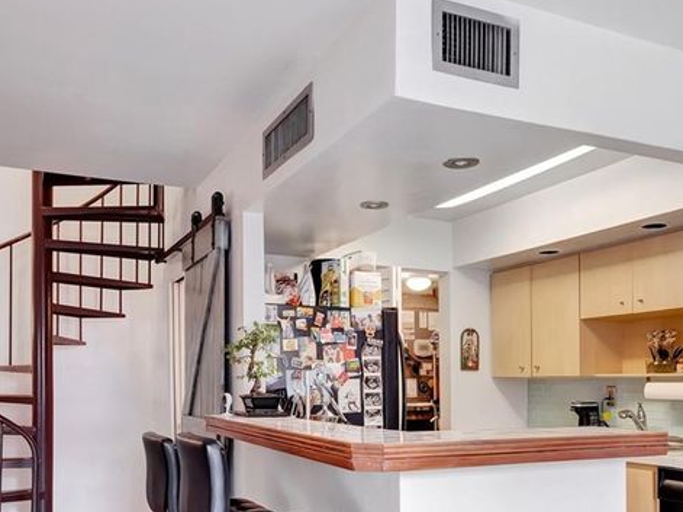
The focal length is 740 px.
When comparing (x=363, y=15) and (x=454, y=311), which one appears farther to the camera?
(x=454, y=311)

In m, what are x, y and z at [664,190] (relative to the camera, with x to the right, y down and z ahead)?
(1.56, -0.30, 3.64)

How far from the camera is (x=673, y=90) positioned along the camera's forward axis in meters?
2.71

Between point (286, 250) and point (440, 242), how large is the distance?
138 centimetres

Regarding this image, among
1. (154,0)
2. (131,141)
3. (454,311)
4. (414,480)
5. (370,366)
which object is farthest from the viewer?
(454,311)

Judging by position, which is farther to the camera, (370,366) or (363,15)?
(370,366)

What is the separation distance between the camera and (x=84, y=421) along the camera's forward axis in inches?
222

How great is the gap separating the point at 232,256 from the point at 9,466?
8.90ft

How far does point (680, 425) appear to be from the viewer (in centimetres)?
417

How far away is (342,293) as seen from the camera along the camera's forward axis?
4298 millimetres

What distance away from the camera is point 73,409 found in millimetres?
5614

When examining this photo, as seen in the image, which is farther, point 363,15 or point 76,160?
point 76,160

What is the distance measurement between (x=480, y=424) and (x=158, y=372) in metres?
2.52

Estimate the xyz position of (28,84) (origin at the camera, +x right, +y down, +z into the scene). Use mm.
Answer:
(-1214, -646, 2982)

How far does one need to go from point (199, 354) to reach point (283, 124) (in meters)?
1.48

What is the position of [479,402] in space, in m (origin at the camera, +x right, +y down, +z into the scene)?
(0.98, 1.05, 5.15)

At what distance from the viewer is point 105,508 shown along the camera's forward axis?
219 inches

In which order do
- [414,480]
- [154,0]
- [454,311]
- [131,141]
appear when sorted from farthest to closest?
[454,311]
[131,141]
[154,0]
[414,480]

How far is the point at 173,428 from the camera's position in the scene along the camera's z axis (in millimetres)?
5051

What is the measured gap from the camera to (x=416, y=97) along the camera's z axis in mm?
2217

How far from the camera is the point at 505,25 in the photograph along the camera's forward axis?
94.3 inches

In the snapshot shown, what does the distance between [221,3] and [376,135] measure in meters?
0.62

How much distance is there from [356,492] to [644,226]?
2452 mm
